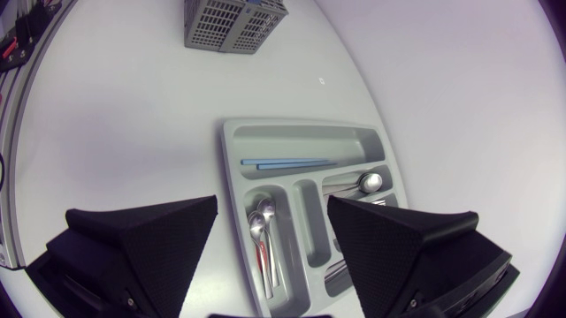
Which one is more distant from the lens: the spot at (348, 286) or the spot at (396, 256)? Answer: The spot at (348, 286).
As seen in the photo, which lies farther from the camera: the spot at (213, 149) or the spot at (112, 146)? Answer: The spot at (213, 149).
What distance is there between the spot at (396, 256) and the spot at (348, 286)? Use centimetres. A rough figure will do. Answer: 28 centimetres.
